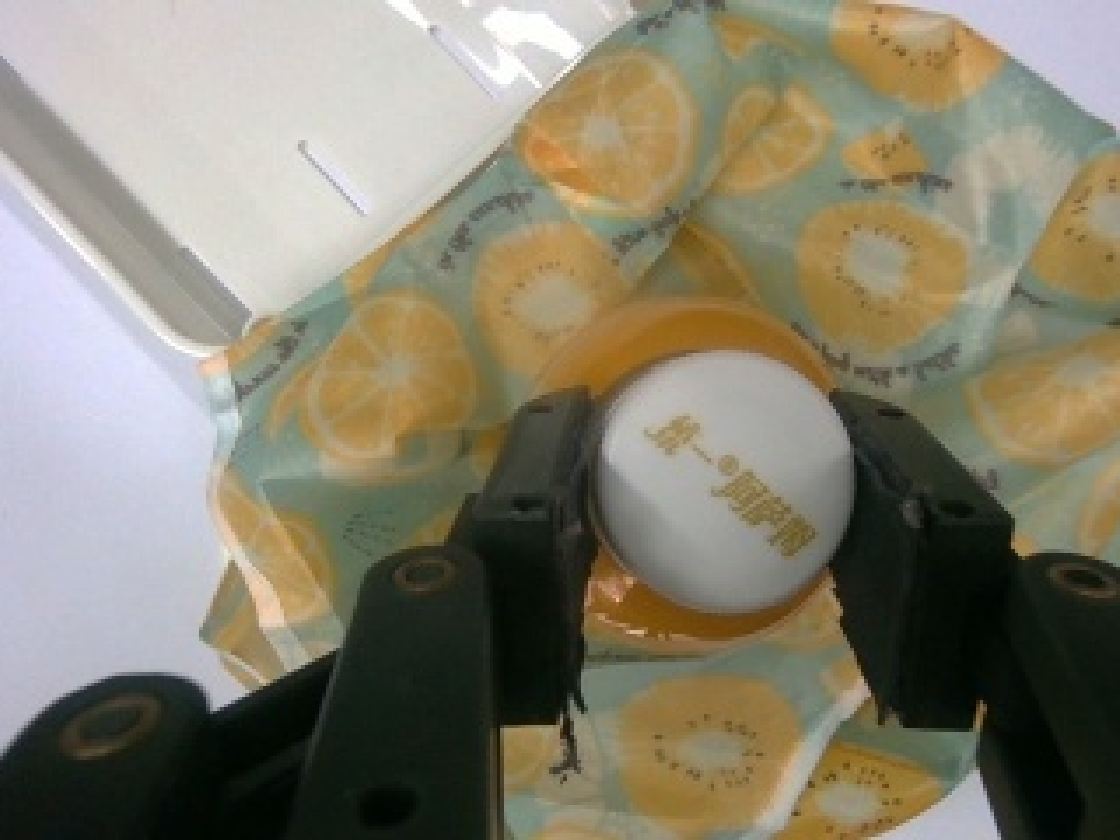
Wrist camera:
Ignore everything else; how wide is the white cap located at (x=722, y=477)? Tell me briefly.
The white cap located at (x=722, y=477) is roughly 32 mm across.
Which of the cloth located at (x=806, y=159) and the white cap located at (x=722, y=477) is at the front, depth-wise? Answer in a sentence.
Comparing the cloth located at (x=806, y=159) and the white cap located at (x=722, y=477), the smaller distance from the camera belongs to the white cap.
